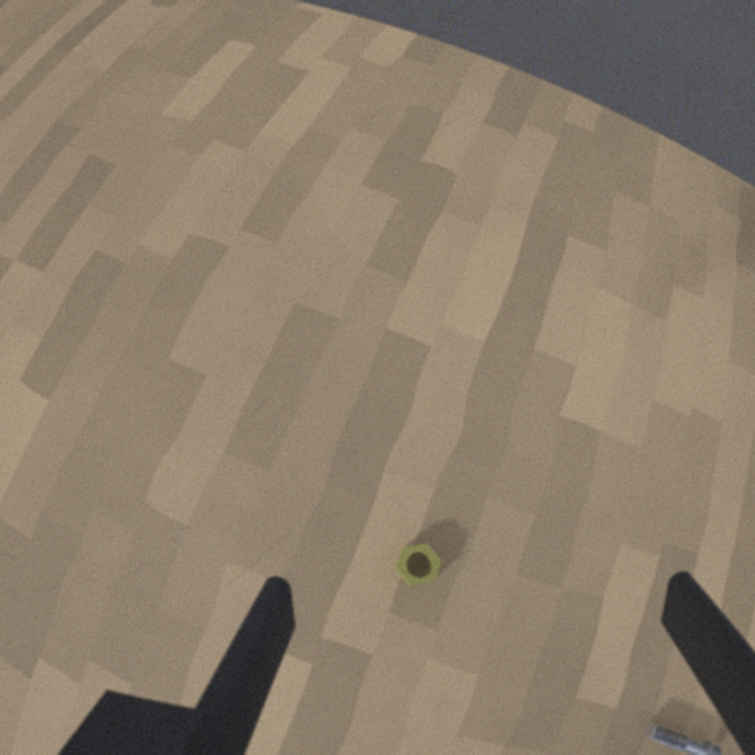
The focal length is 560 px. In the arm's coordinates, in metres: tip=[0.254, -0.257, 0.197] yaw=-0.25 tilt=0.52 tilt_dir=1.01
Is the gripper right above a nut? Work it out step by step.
Nut: at (431, 570)
Going straight down, the gripper lands at: (410, 587)
Error right in the image ≈ 0.007 m
Error up in the image ≈ 0.008 m
Image right, in the arm's axes = (cos(yaw), sin(yaw)) = (cos(-0.25), sin(-0.25)) = (0.969, -0.247)
Image up, in the arm's axes = (-sin(yaw), cos(yaw)) = (0.247, 0.969)
Move = error right × image right + error up × image up = 0.007 × (0.969, -0.247) + 0.008 × (0.247, 0.969) = (0.009, 0.006) m
Goal = tip + move = (0.254, -0.257) + (0.009, 0.006) = (0.263, -0.251) m
Length of the move = √(0.009² + 0.006²) = 0.011 m
Lined up (within 0.02 m)? 0.011 < 0.02, so yes
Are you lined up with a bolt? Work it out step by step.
Bolt: at (681, 741)
Going straight down, the gripper lands at: (410, 587)
Error right in the image ≈ 0.125 m
Error up in the image ≈ -0.083 m
Image right, in the arm's axes = (cos(yaw), sin(yaw)) = (cos(-0.25), sin(-0.25)) = (0.969, -0.247)
Image up, in the arm's axes = (-sin(yaw), cos(yaw)) = (0.247, 0.969)
Move = error right × image right + error up × image up = 0.125 × (0.969, -0.247) + (-0.083) × (0.247, 0.969) = (0.101, -0.111) m
Goal = tip + move = (0.254, -0.257) + (0.101, -0.111) = (0.355, -0.368) m
Length of the move = √(0.101² + (-0.111)²) = 0.150 m
Lined up (within 0.02 m)? 0.150 ≥ 0.02, so no
